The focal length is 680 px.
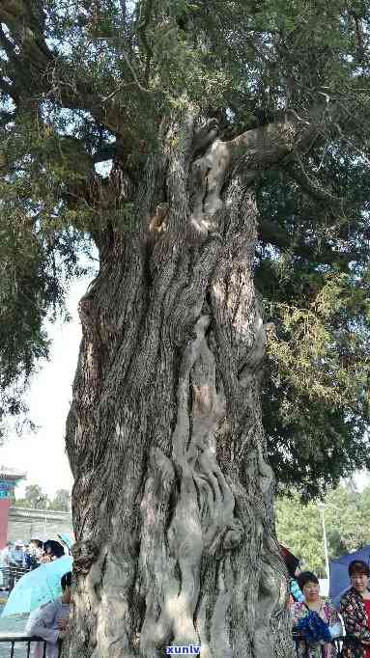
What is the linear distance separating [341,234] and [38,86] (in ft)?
15.0

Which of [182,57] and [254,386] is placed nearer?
[182,57]

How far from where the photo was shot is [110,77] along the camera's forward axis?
20.2 feet

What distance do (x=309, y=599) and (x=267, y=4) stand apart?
503 centimetres

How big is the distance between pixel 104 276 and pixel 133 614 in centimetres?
318

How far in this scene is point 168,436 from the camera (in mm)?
5367

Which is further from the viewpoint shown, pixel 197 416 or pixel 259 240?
pixel 259 240

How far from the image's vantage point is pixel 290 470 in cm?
1062

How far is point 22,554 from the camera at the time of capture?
2258cm

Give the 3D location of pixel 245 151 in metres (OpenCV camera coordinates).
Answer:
(0.64, -1.86, 7.14)

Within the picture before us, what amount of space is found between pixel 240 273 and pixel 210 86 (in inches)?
69.0

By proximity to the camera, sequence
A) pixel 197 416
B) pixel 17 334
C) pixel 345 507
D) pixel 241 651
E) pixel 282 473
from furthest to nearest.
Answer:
pixel 345 507 > pixel 282 473 > pixel 17 334 > pixel 197 416 > pixel 241 651

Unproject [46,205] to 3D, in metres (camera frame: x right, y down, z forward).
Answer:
(-1.24, -1.11, 6.12)

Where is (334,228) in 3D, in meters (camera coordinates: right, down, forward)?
(1.94, -1.31, 8.86)

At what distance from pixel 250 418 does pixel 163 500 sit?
130cm

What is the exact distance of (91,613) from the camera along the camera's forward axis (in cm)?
471

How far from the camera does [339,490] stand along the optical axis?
5481 centimetres

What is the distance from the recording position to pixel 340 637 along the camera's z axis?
5.12m

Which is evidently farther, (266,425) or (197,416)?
(266,425)

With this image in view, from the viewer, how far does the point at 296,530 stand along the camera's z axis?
154 feet

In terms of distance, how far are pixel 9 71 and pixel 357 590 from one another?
608 cm

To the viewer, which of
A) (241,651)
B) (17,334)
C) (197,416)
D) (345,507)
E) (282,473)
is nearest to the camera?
(241,651)

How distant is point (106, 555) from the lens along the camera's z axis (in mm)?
4871
